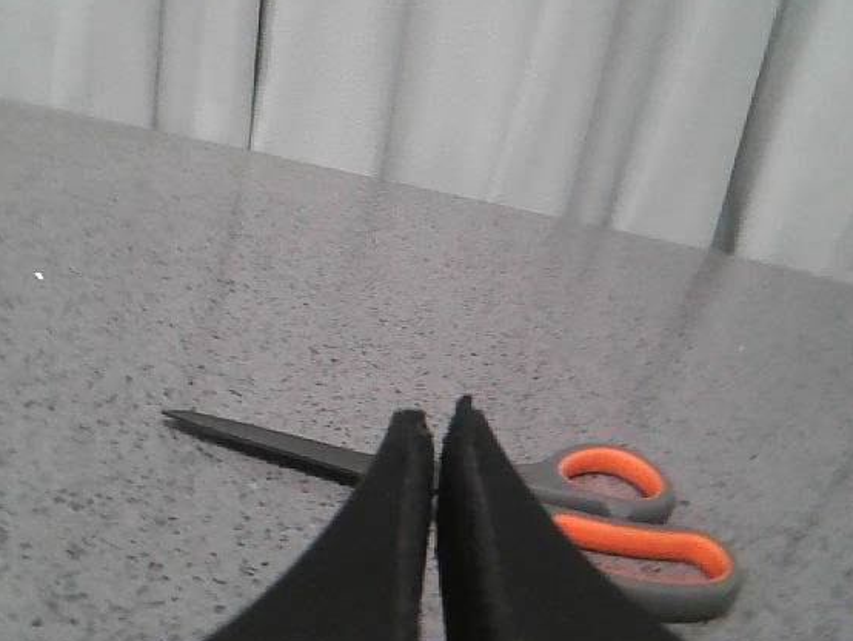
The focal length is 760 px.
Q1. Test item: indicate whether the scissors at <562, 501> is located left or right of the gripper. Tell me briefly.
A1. The scissors at <562, 501> is positioned to the gripper's right.

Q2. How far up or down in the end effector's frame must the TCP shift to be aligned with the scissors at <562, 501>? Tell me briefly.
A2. It's 4.1 inches down.

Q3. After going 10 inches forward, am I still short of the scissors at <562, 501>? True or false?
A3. false

